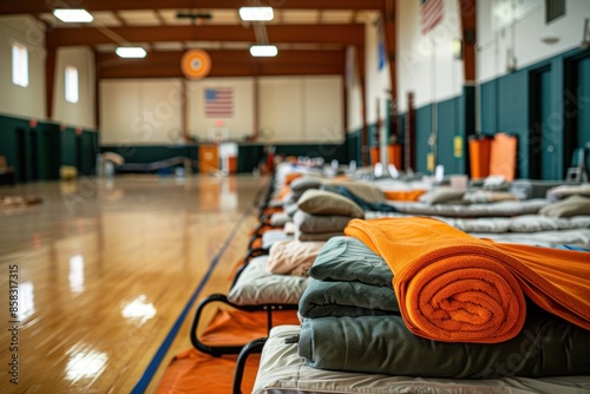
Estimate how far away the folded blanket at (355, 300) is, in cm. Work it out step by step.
Endpoints: (299, 301), (397, 301)
True span ≈ 25.0 cm
Span in the image = 397 − 299 = 98 px
Focal length ≈ 630 px
Depth = focal length × true span / span in the image = 630 × 25.0 / 98 = 160.7 cm
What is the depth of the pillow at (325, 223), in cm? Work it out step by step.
Endpoints: (292, 218), (345, 226)
True span ≈ 28.9 cm
Span in the image = √((345 − 292)² + (226 − 218)²) = 54 px
Depth = focal length × true span / span in the image = 630 × 28.9 / 54 = 337.2 cm
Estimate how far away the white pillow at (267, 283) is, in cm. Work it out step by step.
Endpoints: (234, 283), (308, 283)
True span ≈ 32.0 cm
Span in the image = 308 − 234 = 74 px
Depth = focal length × true span / span in the image = 630 × 32.0 / 74 = 272.4 cm
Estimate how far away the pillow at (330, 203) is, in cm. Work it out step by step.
Endpoints: (296, 203), (362, 209)
True span ≈ 36.3 cm
Span in the image = √((362 − 296)² + (209 − 203)²) = 66 px
Depth = focal length × true span / span in the image = 630 × 36.3 / 66 = 346.5 cm
